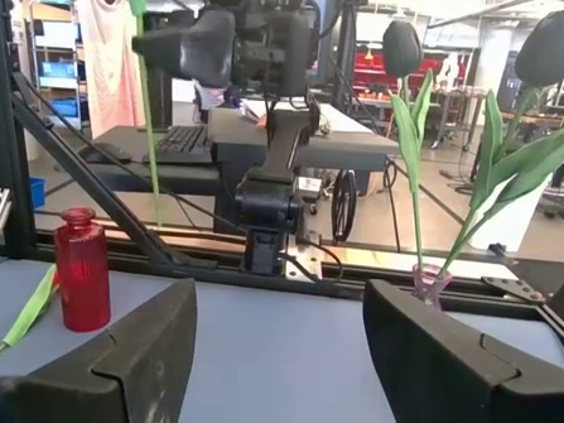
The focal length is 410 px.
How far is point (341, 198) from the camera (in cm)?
142.0
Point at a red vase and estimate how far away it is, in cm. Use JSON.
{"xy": [80, 239], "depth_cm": 42.0}
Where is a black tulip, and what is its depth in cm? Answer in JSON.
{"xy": [550, 54], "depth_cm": 25.4}
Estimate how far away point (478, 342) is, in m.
0.071
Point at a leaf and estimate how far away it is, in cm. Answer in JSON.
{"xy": [492, 133], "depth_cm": 31.2}
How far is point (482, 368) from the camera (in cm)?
6.2
